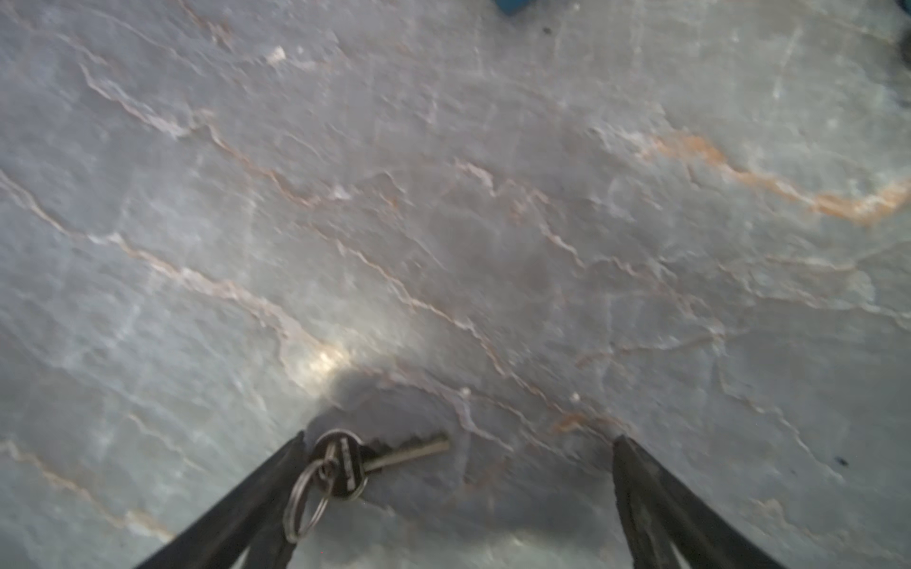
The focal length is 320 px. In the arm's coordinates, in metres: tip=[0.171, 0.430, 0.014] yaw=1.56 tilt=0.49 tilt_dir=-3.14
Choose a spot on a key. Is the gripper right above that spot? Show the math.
Key: pixel (355, 460)
Going straight down, the gripper lands at: (457, 449)
Gap right in the picture ≈ -0.032 m
Gap up in the picture ≈ -0.002 m
Picture right, in the arm's axes = (cos(yaw), sin(yaw)) = (cos(1.56), sin(1.56)) = (0.011, 1.000)
Picture up, in the arm's axes = (-sin(yaw), cos(yaw)) = (-1.000, 0.011)
Move = gap right * picture right + gap up * picture up = -0.032 * (0.011, 1.000) + (-0.002) * (-1.000, 0.011) = (0.002, -0.032) m
Goal = tip + move = (0.171, 0.430) + (0.002, -0.032) = (0.173, 0.398) m
Length of the move = sqrt(0.002^2 + (-0.032)^2) = 0.032 m
Lined up (within 0.02 m)? 0.032 >= 0.02, so no
